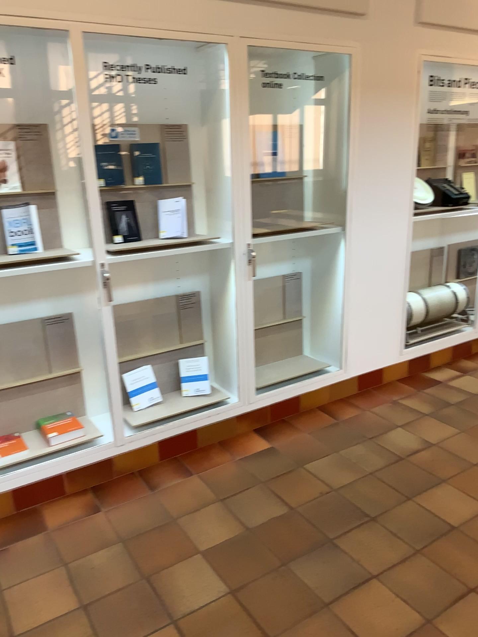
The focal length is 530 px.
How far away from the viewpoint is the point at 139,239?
2.81 metres

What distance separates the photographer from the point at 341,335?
3488 mm

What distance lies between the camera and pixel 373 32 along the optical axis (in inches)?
120

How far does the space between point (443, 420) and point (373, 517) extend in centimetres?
109

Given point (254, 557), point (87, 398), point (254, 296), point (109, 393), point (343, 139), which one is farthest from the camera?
point (254, 296)

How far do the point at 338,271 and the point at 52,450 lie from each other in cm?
198

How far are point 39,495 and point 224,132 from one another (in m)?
2.05

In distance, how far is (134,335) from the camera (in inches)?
121

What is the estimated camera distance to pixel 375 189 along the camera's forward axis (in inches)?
133

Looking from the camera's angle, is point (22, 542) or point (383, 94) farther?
point (383, 94)

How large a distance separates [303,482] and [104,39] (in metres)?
2.40

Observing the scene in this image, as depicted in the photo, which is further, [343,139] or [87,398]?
[343,139]

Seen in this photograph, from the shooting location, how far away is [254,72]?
10.4 ft

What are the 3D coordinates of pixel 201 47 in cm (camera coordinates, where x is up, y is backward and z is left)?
(137, -273, 19)

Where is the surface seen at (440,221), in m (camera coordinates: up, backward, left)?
(0.73, -4.30, -1.65)

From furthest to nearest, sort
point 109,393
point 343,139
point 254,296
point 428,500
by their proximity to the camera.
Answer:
point 254,296 > point 343,139 > point 109,393 > point 428,500

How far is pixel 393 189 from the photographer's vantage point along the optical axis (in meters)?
3.45

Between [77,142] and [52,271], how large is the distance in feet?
2.17

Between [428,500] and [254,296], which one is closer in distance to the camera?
[428,500]

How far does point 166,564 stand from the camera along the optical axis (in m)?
2.15

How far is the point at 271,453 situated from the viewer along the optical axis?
9.65ft

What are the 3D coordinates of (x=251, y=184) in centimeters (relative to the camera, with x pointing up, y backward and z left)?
(79, -327, -8)

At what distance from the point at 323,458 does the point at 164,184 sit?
5.70ft
